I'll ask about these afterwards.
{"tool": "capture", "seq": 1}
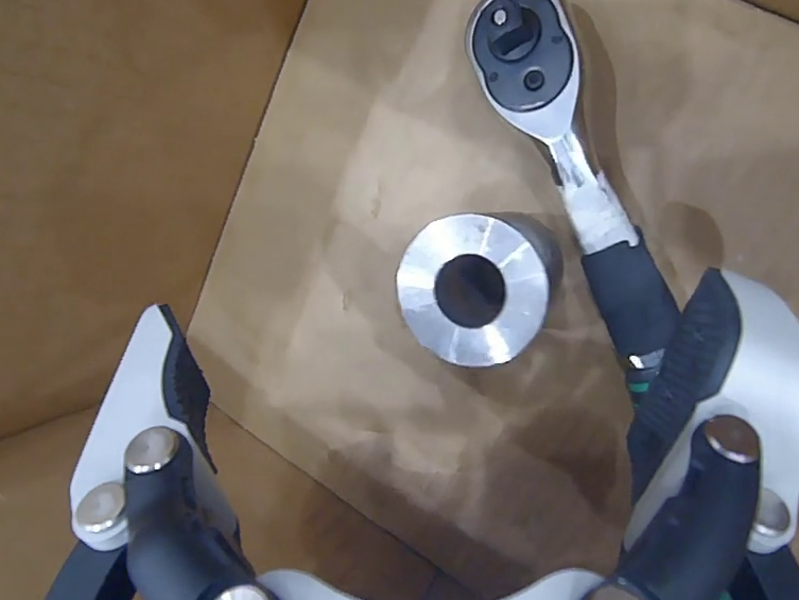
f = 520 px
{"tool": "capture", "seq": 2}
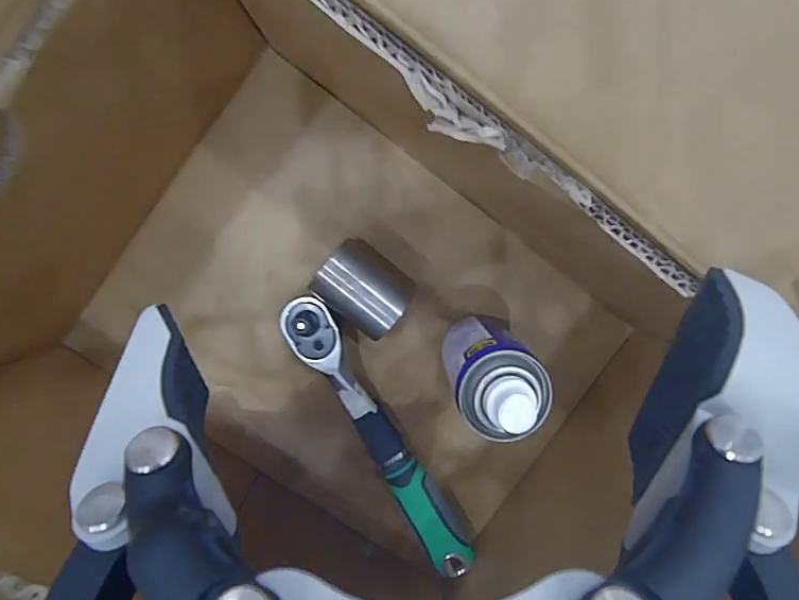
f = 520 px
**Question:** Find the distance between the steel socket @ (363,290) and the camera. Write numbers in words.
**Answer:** two hundred eighty-two millimetres

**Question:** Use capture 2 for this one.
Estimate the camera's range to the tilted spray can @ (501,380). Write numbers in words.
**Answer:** two hundred twenty-one millimetres

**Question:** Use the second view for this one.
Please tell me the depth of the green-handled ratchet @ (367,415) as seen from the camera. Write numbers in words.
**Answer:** three hundred five millimetres

